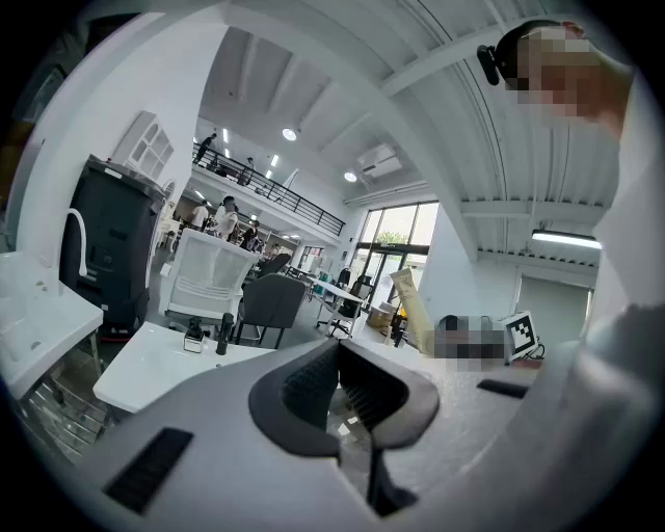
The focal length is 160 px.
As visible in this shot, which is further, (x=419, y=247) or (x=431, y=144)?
(x=419, y=247)

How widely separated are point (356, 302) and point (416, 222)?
4034mm

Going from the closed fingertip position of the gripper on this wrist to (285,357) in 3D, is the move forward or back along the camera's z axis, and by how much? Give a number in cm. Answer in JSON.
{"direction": "back", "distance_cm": 3.7}

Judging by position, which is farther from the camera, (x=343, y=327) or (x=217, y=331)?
(x=343, y=327)

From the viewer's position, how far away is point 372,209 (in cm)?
667.1

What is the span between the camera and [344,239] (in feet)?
23.175

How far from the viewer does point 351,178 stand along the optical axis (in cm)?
572.4

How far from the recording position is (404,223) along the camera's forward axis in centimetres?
524.7

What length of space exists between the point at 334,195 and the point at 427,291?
18.170 ft

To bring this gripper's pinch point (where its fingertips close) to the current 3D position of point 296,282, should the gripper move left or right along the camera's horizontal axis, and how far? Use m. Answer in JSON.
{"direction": "left", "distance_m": 0.263}

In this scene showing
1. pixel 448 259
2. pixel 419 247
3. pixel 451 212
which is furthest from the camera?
pixel 419 247

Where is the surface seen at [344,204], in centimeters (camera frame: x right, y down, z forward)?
(48.2, -281.2, 726.3)

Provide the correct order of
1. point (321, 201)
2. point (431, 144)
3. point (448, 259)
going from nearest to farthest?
1. point (431, 144)
2. point (448, 259)
3. point (321, 201)

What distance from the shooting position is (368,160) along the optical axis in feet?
15.965

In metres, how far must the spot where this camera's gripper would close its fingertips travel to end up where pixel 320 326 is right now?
2.791

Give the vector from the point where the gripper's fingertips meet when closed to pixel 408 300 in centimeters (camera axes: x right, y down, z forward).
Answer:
(13.3, 1.9, 16.7)

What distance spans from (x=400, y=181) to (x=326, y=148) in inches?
115.92

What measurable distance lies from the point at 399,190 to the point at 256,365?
613.5 cm

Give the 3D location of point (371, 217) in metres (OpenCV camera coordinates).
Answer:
(1.627, -1.982, 6.664)

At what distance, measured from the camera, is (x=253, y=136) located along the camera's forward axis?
423.3 cm

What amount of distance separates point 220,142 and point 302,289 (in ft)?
21.719

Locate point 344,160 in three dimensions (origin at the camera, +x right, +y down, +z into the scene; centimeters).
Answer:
(38.7, -395.0, 544.1)

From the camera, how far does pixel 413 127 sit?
104.2 centimetres

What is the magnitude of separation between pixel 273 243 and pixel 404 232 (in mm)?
5062

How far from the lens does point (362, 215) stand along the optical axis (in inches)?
267.57

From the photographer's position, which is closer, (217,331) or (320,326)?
(217,331)

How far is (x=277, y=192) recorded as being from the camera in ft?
18.342
